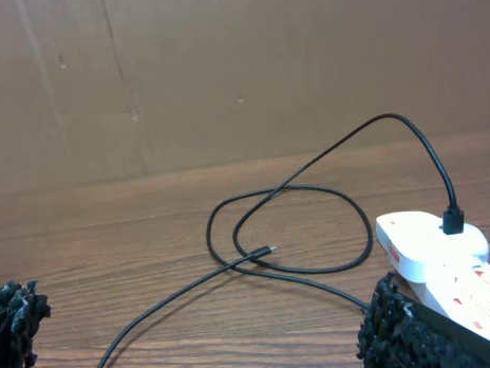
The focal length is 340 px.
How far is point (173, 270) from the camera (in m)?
0.389
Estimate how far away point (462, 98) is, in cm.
55.4
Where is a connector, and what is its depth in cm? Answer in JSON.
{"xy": [454, 218], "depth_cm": 27.0}
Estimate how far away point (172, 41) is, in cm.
55.1
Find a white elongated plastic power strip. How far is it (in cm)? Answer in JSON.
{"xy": [462, 288], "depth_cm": 26.1}
